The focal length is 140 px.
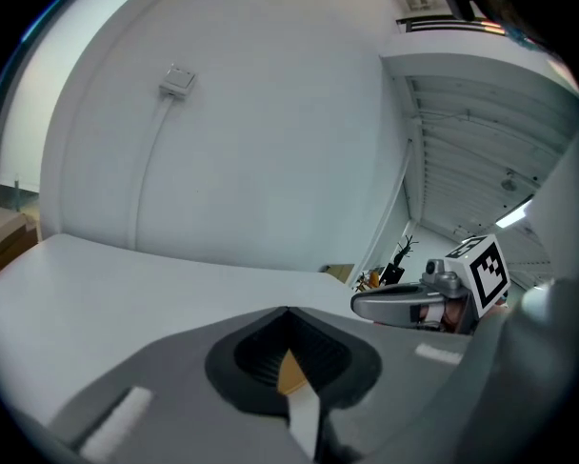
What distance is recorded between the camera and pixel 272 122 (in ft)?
1.43

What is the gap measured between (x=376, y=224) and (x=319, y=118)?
129.3 cm

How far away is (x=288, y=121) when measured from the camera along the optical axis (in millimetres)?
463

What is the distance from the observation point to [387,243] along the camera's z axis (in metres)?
2.72

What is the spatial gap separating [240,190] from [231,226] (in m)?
0.13

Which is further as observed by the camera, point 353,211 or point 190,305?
point 353,211

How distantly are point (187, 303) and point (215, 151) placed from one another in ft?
1.38

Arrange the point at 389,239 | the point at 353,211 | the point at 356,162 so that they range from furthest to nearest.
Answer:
the point at 389,239 → the point at 353,211 → the point at 356,162

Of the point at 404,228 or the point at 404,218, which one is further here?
the point at 404,228

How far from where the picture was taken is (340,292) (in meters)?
0.60

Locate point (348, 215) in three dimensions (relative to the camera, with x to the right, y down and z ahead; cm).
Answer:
(41.0, -11.5, 96.2)

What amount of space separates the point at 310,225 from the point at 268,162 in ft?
1.29

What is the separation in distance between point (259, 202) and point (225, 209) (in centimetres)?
13.1

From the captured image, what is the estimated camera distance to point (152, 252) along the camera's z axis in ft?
1.14

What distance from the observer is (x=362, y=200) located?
3.343 ft

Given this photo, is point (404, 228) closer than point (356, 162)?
No

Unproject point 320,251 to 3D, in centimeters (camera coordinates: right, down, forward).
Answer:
(20.1, 12.3, 91.1)

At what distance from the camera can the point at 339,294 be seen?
1.873 ft

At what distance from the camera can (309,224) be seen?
0.75m

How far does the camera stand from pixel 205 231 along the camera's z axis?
0.44 meters

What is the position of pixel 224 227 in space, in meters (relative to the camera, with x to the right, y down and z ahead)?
(-0.231, -0.018, 0.479)

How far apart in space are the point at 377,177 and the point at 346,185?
486 mm

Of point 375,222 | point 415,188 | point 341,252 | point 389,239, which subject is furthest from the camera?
point 389,239
